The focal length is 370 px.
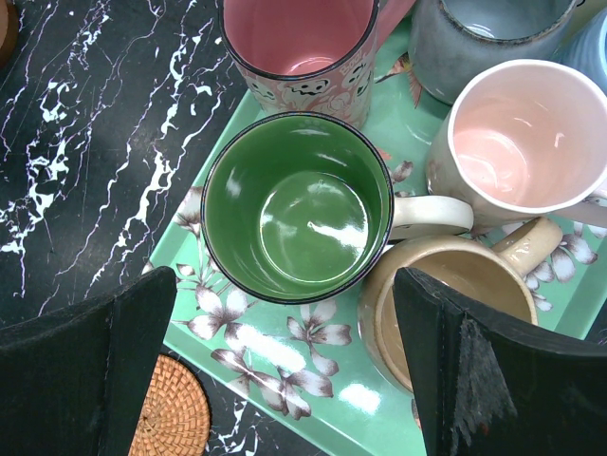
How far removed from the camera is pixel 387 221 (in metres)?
0.186

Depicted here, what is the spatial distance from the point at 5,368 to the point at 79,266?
12.11 inches

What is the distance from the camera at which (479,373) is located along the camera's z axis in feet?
0.266

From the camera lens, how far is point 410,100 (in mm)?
302

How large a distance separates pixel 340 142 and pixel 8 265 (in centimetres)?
32.8

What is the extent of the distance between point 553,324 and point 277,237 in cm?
21.5

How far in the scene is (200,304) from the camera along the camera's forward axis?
30.7 cm

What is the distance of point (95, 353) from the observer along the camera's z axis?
0.289 ft

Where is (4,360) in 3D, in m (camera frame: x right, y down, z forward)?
(-0.050, 0.021, 0.061)

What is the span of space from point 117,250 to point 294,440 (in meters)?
0.218

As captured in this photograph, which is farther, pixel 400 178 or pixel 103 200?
pixel 103 200

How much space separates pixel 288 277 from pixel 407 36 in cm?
22.1

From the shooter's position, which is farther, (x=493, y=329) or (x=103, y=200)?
(x=103, y=200)

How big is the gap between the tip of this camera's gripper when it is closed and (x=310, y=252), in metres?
0.139

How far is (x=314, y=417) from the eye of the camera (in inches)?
11.21

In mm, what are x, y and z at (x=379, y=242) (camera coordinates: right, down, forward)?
(38, 6, 188)

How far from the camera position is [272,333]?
29.6cm

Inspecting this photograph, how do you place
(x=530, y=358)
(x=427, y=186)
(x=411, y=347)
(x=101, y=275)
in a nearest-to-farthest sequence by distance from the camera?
(x=530, y=358)
(x=411, y=347)
(x=427, y=186)
(x=101, y=275)

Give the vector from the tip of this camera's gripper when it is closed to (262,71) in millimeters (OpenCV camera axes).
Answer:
(-14, -101, 46)

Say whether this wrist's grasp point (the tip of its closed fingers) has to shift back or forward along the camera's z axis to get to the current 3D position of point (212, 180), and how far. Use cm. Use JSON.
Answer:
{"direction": "forward", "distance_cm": 5.3}

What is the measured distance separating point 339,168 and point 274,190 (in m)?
0.056

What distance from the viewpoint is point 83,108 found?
34.6cm

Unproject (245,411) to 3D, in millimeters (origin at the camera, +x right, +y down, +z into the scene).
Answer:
(-47, 144, 297)

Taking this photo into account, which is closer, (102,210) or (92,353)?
(92,353)

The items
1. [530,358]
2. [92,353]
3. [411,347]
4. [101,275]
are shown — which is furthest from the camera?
[101,275]

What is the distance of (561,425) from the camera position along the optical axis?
60 mm

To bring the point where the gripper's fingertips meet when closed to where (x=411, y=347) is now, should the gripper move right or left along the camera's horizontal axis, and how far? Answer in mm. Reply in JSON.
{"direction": "right", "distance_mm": 45}
